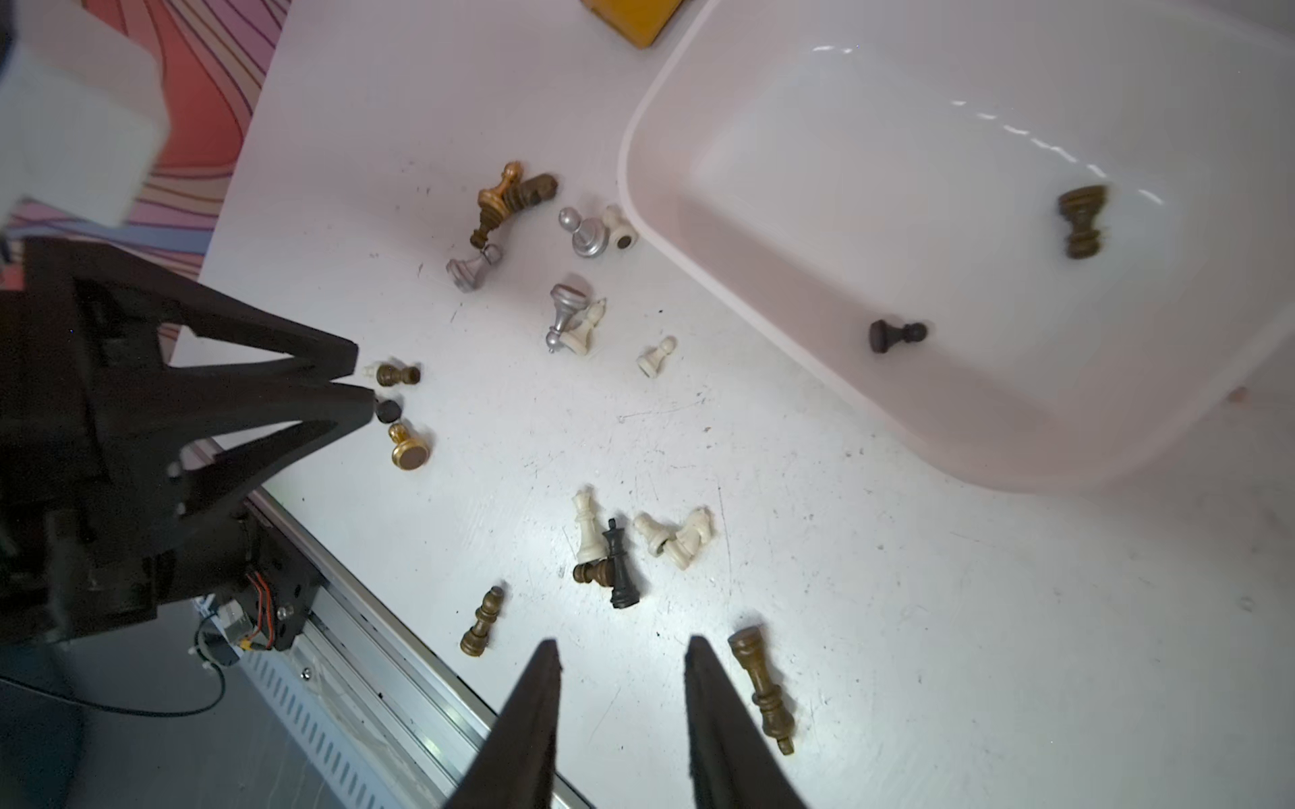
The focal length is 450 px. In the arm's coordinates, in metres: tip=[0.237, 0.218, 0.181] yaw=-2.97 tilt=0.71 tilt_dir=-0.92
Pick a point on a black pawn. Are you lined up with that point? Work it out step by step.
Black pawn: pixel (898, 335)
Spot straight below the gripper: (742, 547)
Offset right in the picture ≈ 0.084 m
Offset up in the picture ≈ 0.104 m
Picture right, in the arm's axes = (cos(yaw), sin(yaw)) = (cos(-2.97), sin(-2.97)) = (-0.985, -0.171)
Picture up, in the arm's axes = (-sin(yaw), cos(yaw)) = (0.171, -0.985)
Move = offset right · picture right + offset up · picture up = 0.084 · (-0.985, -0.171) + 0.104 · (0.171, -0.985) = (-0.065, -0.117) m
New position = tip + move = (0.237, 0.218) + (-0.065, -0.117) = (0.172, 0.101) m
Length of the move = √((-0.065)² + (-0.117)²) = 0.134 m
Lined up (within 0.02 m)? 0.134 ≥ 0.02, so no
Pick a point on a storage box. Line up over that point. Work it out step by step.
Storage box: pixel (699, 230)
Spot straight below the gripper: (742, 547)
Offset right in the picture ≈ -0.019 m
Offset up in the picture ≈ 0.181 m
Picture right, in the arm's axes = (cos(yaw), sin(yaw)) = (cos(-2.97), sin(-2.97)) = (-0.985, -0.171)
Picture up, in the arm's axes = (-sin(yaw), cos(yaw)) = (0.171, -0.985)
Move = offset right · picture right + offset up · picture up = -0.019 · (-0.985, -0.171) + 0.181 · (0.171, -0.985) = (0.050, -0.175) m
New position = tip + move = (0.237, 0.218) + (0.050, -0.175) = (0.287, 0.043) m
Length of the move = √(0.050² + (-0.175)²) = 0.182 m
Already lined up (within 0.02 m)? 0.182 ≥ 0.02, so no
